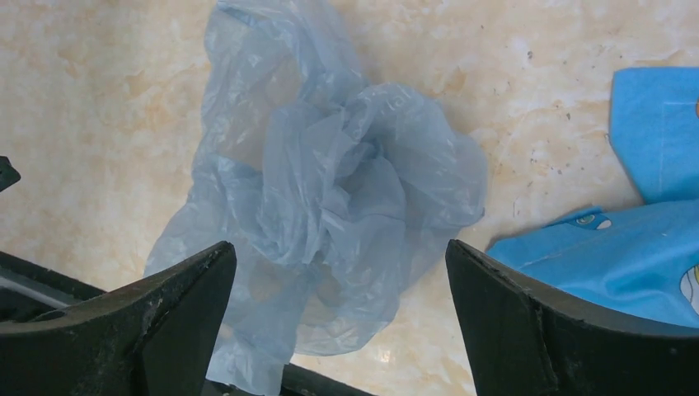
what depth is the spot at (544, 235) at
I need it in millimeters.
It's 256 millimeters away.
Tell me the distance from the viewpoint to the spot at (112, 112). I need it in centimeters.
Its depth is about 41.4 centimeters.
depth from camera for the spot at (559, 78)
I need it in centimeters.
Maybe 26.9 centimeters.
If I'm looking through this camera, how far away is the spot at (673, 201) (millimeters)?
I'd estimate 219 millimeters.
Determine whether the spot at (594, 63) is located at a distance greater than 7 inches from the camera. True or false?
True.
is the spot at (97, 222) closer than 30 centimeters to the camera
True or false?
False.
